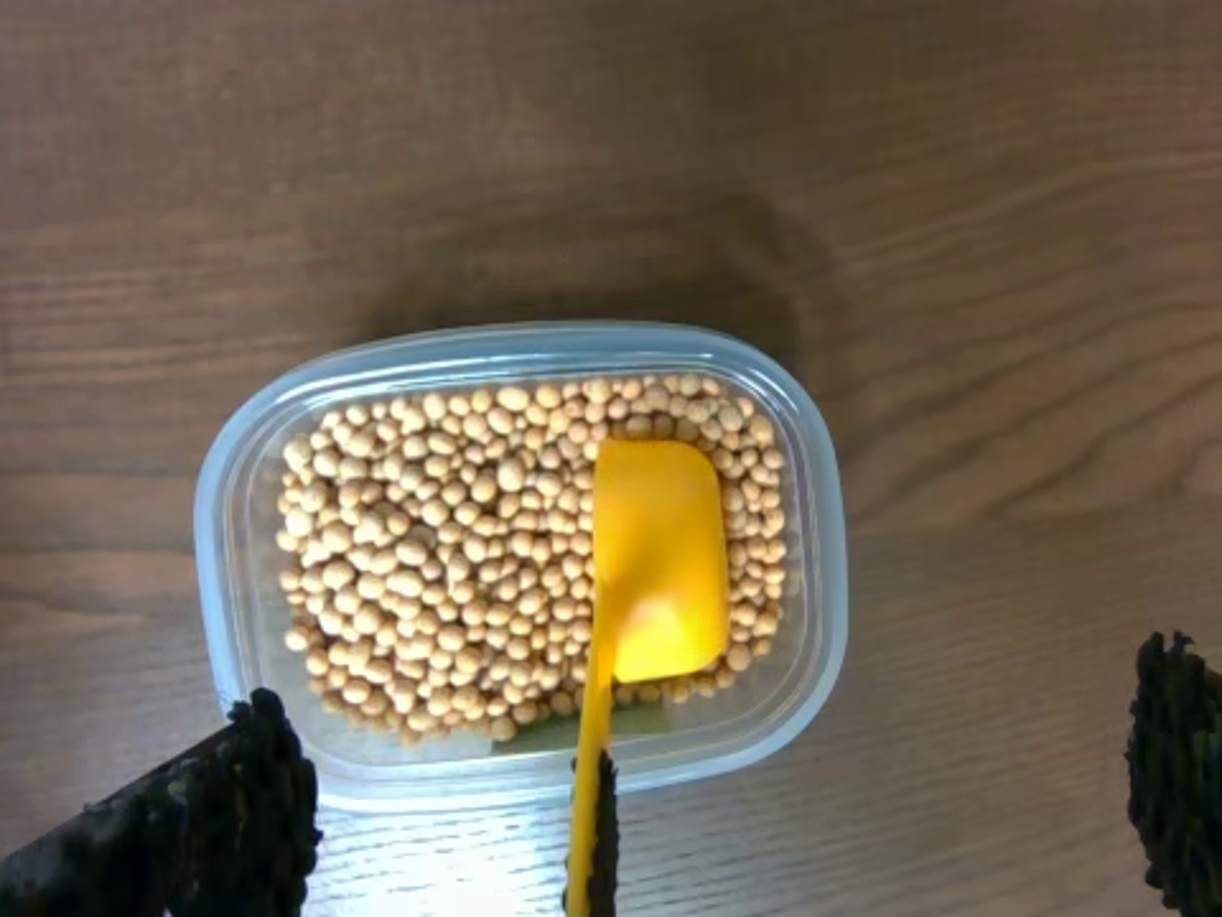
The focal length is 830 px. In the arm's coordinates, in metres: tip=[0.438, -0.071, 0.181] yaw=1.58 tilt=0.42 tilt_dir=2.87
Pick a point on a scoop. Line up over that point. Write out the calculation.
Scoop: at (660, 526)
Going straight down, the gripper lands at: (634, 583)
Error right in the image ≈ 0.006 m
Error up in the image ≈ 0.015 m
Image right, in the arm's axes = (cos(yaw), sin(yaw)) = (cos(1.58), sin(1.58)) = (-0.009, 1.000)
Image up, in the arm's axes = (-sin(yaw), cos(yaw)) = (-1.000, -0.009)
Move = error right × image right + error up × image up = 0.006 × (-0.009, 1.000) + 0.015 × (-1.000, -0.009) = (-0.015, 0.006) m
Goal = tip + move = (0.438, -0.071) + (-0.015, 0.006) = (0.423, -0.065) m
Distance to move = √((-0.015)² + 0.006²) = 0.016 m
Lined up already (within 0.02 m)? 0.016 < 0.02, so yes
